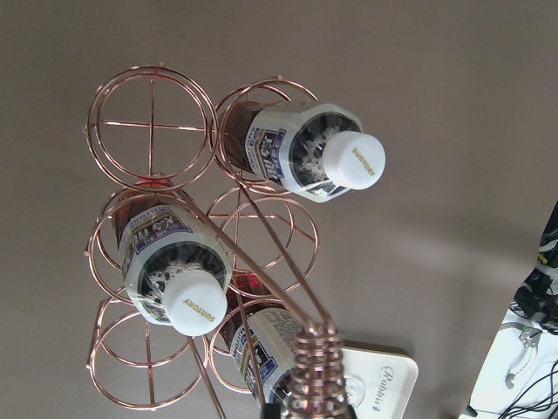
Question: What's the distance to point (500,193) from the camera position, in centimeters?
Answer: It's about 65.2 cm away.

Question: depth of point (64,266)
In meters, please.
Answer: Roughly 0.526 m.

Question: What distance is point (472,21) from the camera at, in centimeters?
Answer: Estimated at 57.3 cm.

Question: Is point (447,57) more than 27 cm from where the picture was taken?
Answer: Yes

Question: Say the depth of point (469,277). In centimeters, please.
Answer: About 67.7 cm from the camera.

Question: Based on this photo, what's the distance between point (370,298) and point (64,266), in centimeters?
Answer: The distance is about 44.5 cm.

